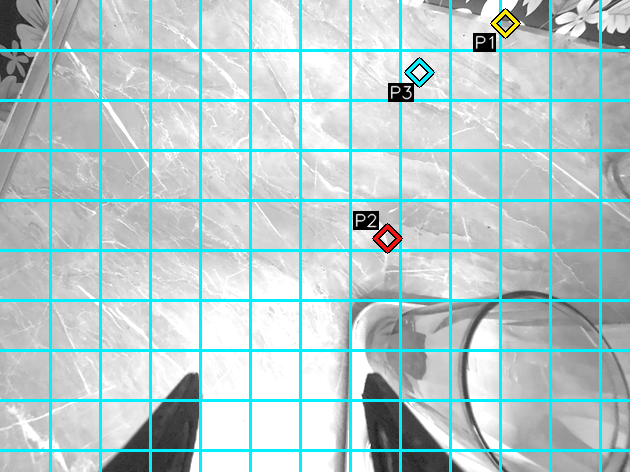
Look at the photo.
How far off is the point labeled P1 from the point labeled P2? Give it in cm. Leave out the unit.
37.0
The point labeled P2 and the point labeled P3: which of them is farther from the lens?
point labeled P3
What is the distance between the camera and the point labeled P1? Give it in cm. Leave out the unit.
41.8
